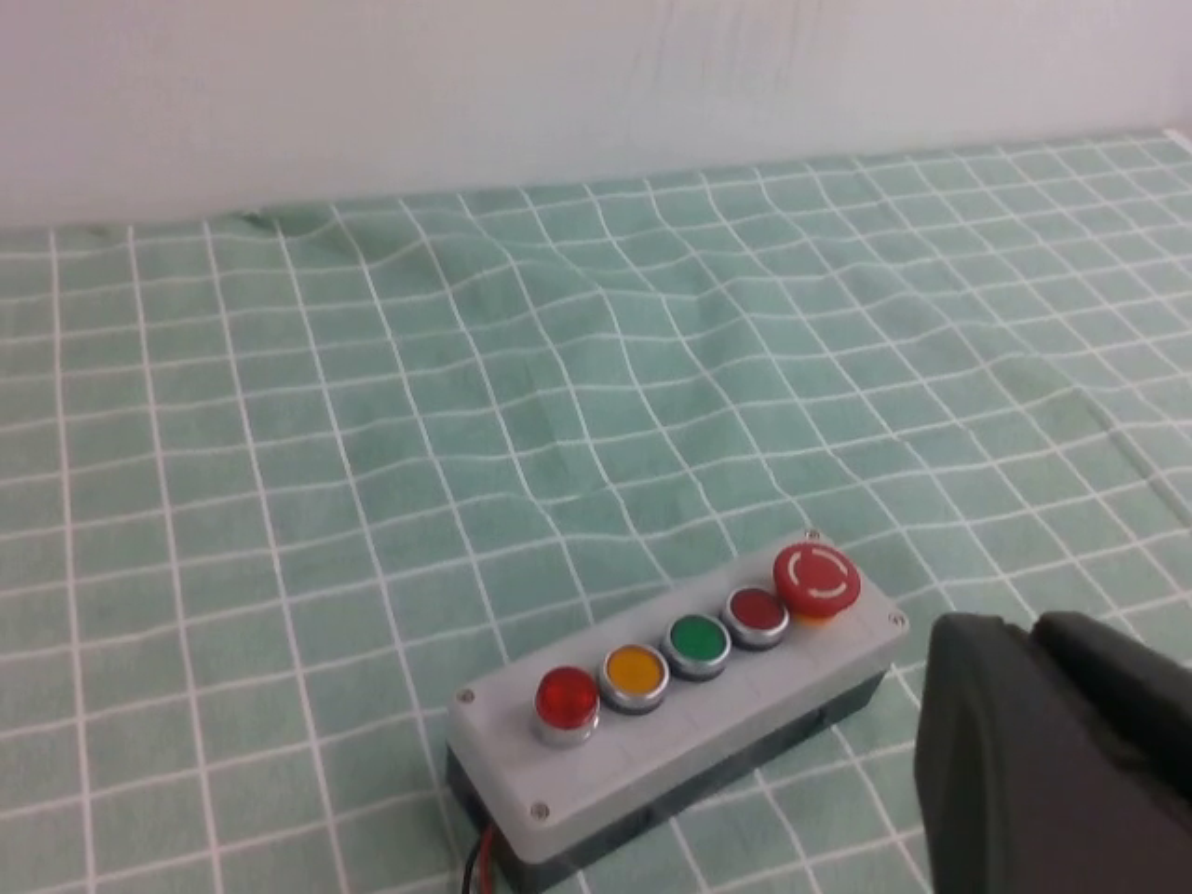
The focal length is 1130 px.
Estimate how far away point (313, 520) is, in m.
0.59
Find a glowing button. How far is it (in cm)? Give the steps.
Pixel: (636, 675)
Edge pixels: (600, 678), (667, 678)
Apparent size = 667 - 600 = 67 px
Real size ~ 2.7 cm
Distance = focal length * real size / apparent size = 1130 * 2.7 / 67 = 45.5 cm
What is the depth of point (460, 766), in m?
0.47
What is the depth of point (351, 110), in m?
0.74
